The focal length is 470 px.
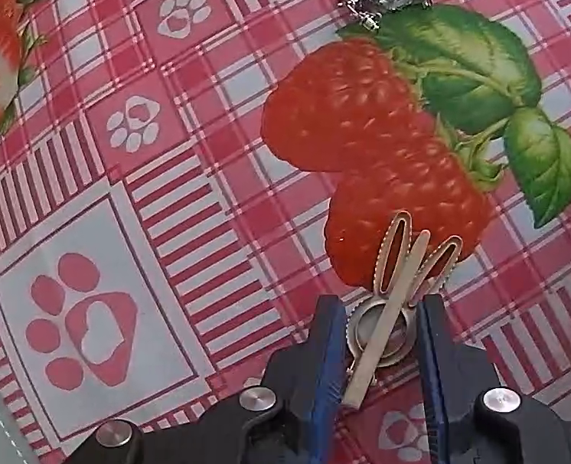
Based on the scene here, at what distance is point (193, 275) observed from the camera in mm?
139

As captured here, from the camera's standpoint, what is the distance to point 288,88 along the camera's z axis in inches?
5.42

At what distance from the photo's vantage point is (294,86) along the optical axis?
0.451ft

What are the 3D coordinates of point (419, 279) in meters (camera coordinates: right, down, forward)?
(0.037, 0.014, 0.127)

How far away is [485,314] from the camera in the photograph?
123 millimetres

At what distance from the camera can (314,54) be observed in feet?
0.45

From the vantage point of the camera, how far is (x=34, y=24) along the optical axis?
158 mm

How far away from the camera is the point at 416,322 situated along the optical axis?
11.4 cm

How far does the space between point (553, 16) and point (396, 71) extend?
5.9 centimetres

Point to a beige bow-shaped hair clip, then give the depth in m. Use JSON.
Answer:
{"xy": [402, 276], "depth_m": 0.127}

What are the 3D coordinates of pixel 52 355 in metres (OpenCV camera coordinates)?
(-0.082, 0.043, 0.146)

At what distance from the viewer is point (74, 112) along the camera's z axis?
0.15 m

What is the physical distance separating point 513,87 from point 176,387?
138 mm

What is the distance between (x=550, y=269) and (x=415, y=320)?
4.3cm

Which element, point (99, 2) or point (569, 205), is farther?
point (99, 2)

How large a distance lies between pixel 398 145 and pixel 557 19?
7.1cm
